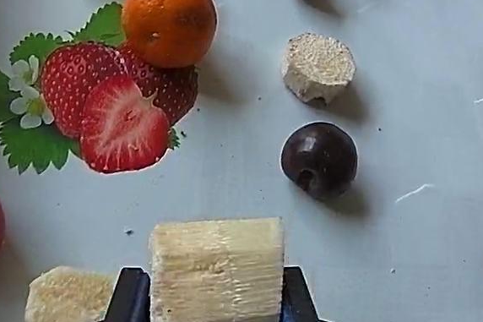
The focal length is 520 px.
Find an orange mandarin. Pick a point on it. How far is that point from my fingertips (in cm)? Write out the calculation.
Where the fingertips would meet: pixel (207, 285), depth ≈ 13.1 cm
Orange mandarin: pixel (170, 19), depth ≈ 17.9 cm
Forward = object depth − fingertip depth = 17.9 − 13.1 = 4.8 cm
Right of the fingertips ≈ -1.3 cm
Down from the fingertips ≈ -8.0 cm
Distance = √(forward² + right² + down²) = √(4.8² + (-1.3)² + (-8.0)²) = 9.4 cm
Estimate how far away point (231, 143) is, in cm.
19.9
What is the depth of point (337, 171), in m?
0.18
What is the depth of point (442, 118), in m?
0.23
